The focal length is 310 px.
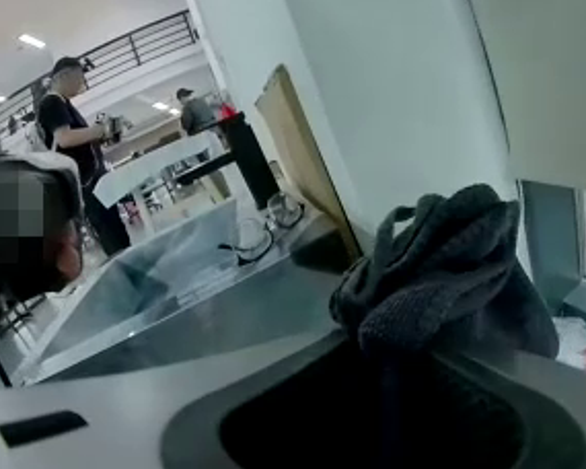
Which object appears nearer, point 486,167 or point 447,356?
point 447,356

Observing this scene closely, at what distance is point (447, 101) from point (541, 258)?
0.319 meters

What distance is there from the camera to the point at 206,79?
5910mm

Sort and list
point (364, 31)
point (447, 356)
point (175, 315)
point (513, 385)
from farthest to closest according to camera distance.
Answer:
point (175, 315)
point (364, 31)
point (447, 356)
point (513, 385)

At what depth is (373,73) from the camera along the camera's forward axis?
30.3 cm

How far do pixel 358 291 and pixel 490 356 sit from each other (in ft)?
0.153

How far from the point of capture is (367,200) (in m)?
0.347

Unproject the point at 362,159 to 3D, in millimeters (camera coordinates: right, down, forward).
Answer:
(76, -83, 332)

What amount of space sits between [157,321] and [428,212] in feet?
1.090

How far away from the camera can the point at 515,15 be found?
0.708ft

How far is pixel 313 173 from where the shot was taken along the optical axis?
17.10 inches

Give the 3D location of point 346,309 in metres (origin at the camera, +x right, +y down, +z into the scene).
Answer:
(0.017, 0.026, 0.104)

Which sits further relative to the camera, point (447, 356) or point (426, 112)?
point (426, 112)

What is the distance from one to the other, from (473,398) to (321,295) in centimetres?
29.8

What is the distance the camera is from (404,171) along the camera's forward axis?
1.127ft

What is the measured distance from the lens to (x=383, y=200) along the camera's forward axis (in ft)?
1.147

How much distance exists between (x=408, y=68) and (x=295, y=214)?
242 millimetres

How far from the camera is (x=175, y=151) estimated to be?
5.281 feet

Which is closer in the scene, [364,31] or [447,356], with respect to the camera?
[447,356]

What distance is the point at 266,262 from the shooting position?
35.6 centimetres

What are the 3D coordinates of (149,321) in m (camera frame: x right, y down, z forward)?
(-0.162, 0.098, 0.353)

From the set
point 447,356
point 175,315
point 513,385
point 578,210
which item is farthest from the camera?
point 578,210

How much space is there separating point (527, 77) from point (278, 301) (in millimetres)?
381
